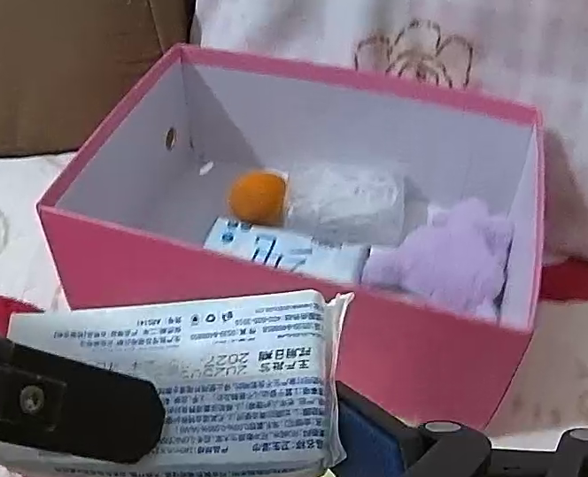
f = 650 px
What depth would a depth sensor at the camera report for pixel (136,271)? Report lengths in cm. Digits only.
36.8

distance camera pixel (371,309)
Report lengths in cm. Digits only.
32.7

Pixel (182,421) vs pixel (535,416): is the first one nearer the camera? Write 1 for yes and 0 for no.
1

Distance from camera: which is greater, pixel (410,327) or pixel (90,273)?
pixel (90,273)

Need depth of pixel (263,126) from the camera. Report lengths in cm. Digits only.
52.7

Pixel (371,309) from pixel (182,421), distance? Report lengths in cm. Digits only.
22.4

